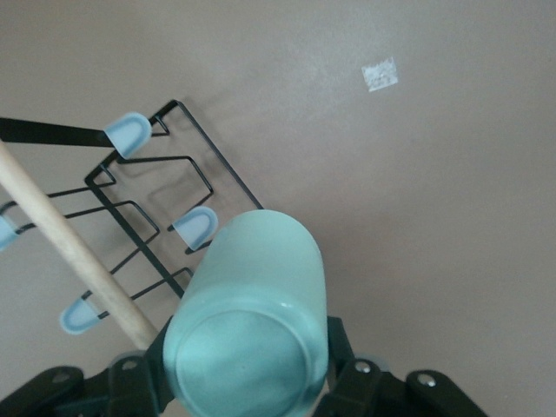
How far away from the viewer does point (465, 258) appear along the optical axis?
33.7 centimetres

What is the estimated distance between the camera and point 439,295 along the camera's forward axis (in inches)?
13.60

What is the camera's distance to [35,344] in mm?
393

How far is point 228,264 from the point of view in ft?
0.418

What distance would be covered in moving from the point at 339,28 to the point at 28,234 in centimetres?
39.5

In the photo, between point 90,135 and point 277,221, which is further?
point 90,135

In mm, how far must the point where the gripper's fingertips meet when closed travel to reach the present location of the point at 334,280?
200

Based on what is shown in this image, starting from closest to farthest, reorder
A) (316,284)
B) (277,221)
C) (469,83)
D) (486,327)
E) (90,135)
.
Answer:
(316,284) < (277,221) < (90,135) < (469,83) < (486,327)

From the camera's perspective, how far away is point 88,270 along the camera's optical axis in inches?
6.82

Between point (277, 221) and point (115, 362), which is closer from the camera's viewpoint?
point (115, 362)

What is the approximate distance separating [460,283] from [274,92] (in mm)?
269

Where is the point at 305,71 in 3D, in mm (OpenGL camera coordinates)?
(24, 133, -322)

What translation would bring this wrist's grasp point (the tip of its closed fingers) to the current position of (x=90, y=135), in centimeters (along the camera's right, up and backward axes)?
(-12.6, 11.4, -7.7)

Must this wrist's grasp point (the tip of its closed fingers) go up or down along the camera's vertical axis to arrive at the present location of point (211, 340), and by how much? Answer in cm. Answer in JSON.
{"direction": "up", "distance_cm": 1.8}

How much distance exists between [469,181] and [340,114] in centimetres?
14.2

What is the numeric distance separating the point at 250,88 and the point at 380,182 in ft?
0.518

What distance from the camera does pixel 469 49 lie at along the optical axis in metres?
0.307

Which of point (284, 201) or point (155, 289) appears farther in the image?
point (155, 289)

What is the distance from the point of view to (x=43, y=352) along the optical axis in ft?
1.296

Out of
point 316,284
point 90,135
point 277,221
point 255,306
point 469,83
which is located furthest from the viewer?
point 469,83

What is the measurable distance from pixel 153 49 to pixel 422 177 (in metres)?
0.294

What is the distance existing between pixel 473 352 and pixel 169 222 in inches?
13.79

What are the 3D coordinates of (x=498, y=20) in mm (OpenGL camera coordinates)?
(197, 171, -301)

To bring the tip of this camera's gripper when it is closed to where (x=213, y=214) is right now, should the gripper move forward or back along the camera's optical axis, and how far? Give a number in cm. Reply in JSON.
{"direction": "forward", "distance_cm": 12.7}

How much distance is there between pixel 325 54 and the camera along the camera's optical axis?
1.044ft

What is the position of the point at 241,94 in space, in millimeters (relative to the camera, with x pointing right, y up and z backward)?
(-38, 114, -330)

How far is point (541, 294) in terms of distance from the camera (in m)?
0.337
